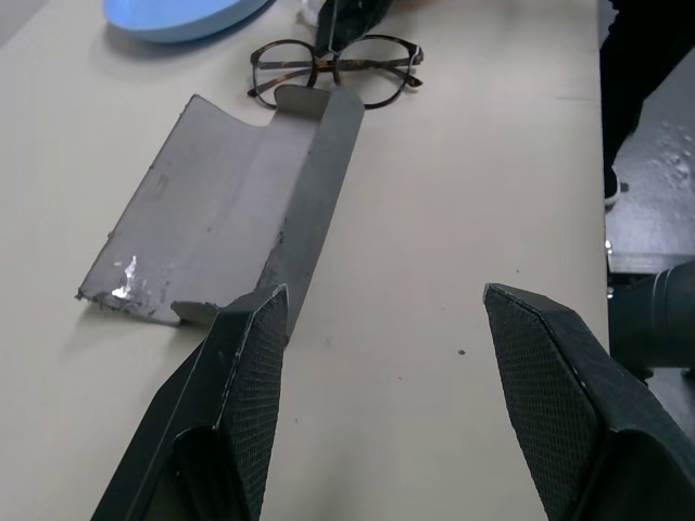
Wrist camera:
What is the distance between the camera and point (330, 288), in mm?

Roughly 216 millimeters.

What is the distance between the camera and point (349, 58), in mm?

Roughly 311 millimeters.

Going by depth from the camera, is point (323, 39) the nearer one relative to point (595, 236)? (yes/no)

No.

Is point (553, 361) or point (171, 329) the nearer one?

Point (553, 361).

